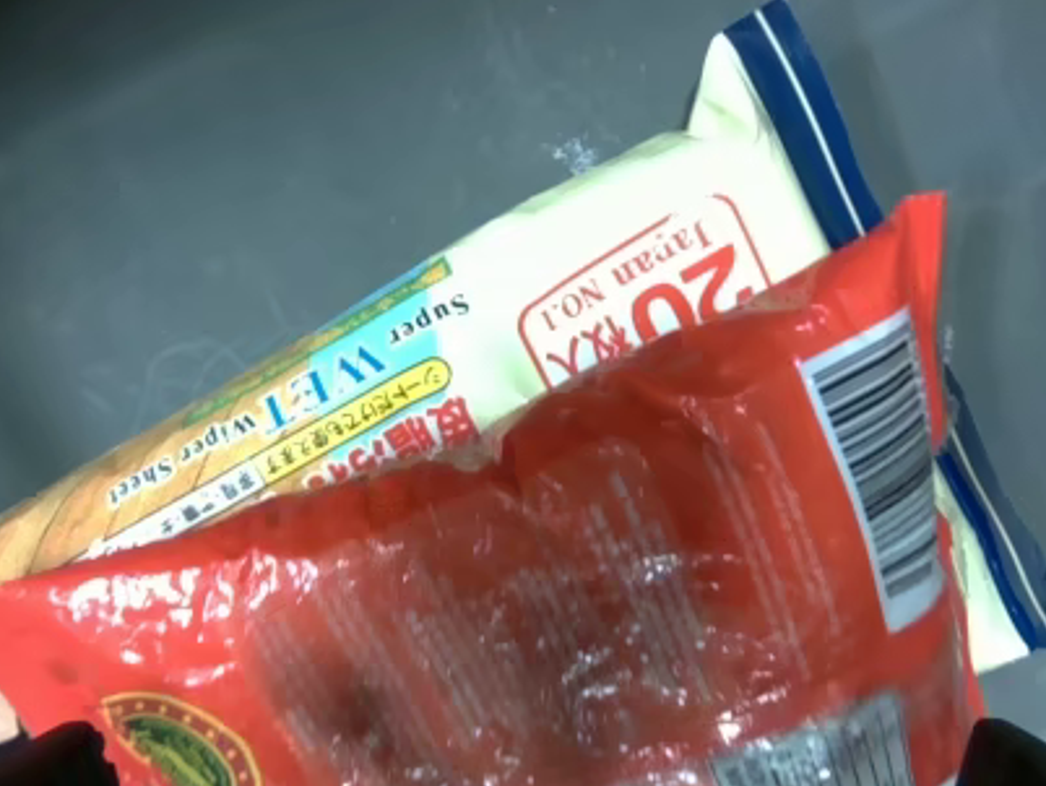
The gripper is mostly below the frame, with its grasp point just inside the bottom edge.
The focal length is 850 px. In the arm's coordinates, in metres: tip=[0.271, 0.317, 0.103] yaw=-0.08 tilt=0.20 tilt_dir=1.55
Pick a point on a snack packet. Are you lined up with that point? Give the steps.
Snack packet: pixel (545, 675)
Spot straight below the gripper: (534, 645)
Error right in the picture ≈ 0.001 m
Error up in the picture ≈ -0.005 m
Picture right, in the arm's axes = (cos(yaw), sin(yaw)) = (cos(-0.08), sin(-0.08)) = (0.997, -0.080)
Picture up, in the arm's axes = (-sin(yaw), cos(yaw)) = (0.080, 0.997)
Move = error right × picture right + error up × picture up = 0.001 × (0.997, -0.080) + (-0.005) × (0.080, 0.997) = (0.001, -0.005) m
Target = tip + move = (0.271, 0.317) + (0.001, -0.005) = (0.272, 0.312) m
Length of the move = √(0.001² + (-0.005)²) = 0.005 m
Lined up (within 0.02 m)? 0.005 < 0.02, so yes
